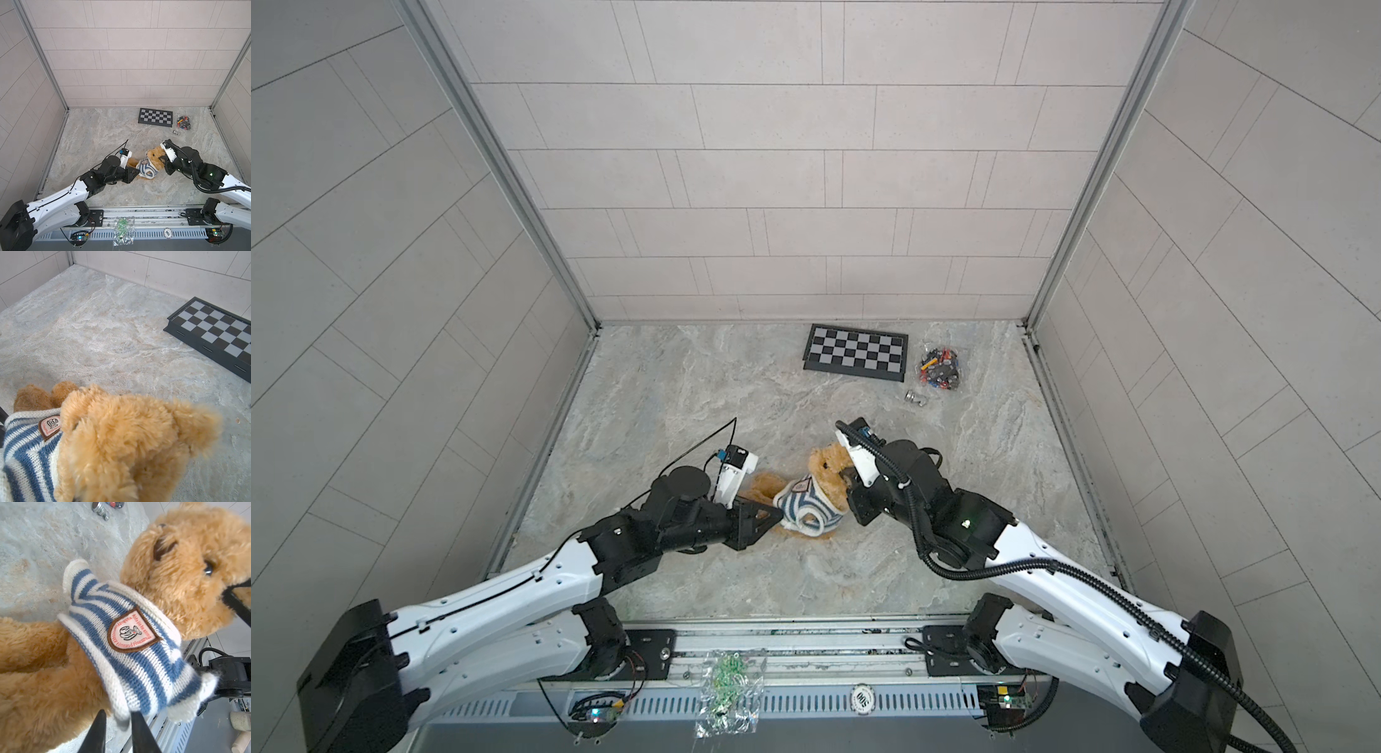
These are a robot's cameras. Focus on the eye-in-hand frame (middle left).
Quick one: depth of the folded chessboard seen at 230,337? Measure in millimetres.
~397 millimetres
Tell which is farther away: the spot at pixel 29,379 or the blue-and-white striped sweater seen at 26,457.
the spot at pixel 29,379
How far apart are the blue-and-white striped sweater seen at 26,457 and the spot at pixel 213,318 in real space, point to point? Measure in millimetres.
~494 millimetres
